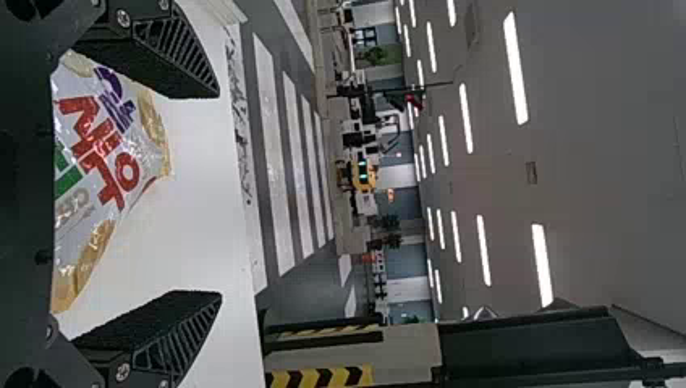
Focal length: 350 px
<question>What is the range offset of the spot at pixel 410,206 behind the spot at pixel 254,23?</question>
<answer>My estimate is 7.49 meters.</answer>
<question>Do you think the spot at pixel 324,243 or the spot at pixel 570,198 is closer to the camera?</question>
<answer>The spot at pixel 570,198, it seems.</answer>
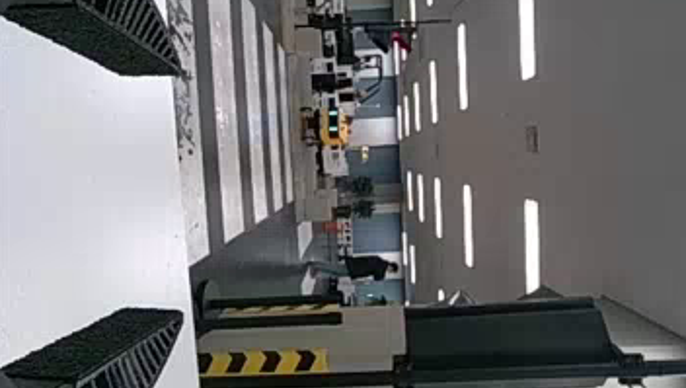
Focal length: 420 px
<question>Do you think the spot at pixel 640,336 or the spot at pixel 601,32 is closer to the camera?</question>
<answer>The spot at pixel 640,336, it seems.</answer>
